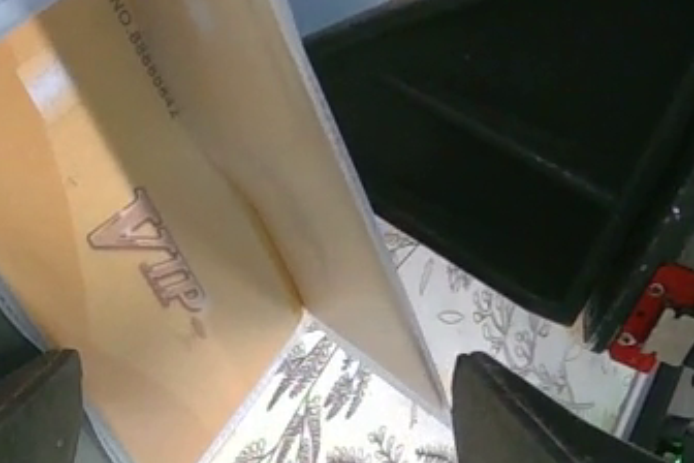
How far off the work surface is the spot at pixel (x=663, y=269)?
Relative to the work surface, the height of the spot at pixel (x=663, y=269) is 9.0 centimetres.
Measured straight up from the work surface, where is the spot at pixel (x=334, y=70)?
Measured up from the work surface, the spot at pixel (x=334, y=70) is at 3.6 centimetres.
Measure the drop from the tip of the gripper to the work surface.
To bring its tips level with the work surface, the hand must descend 3.8 centimetres.
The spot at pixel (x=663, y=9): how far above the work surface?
The spot at pixel (x=663, y=9) is 9.1 centimetres above the work surface.
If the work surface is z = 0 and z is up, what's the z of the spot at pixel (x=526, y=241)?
The spot at pixel (x=526, y=241) is 6.5 centimetres above the work surface.
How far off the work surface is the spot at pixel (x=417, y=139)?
Measured up from the work surface, the spot at pixel (x=417, y=139) is at 4.8 centimetres.
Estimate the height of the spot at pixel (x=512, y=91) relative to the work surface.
The spot at pixel (x=512, y=91) is 6.6 centimetres above the work surface.
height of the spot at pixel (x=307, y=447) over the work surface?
Measured up from the work surface, the spot at pixel (x=307, y=447) is at 0.0 centimetres.
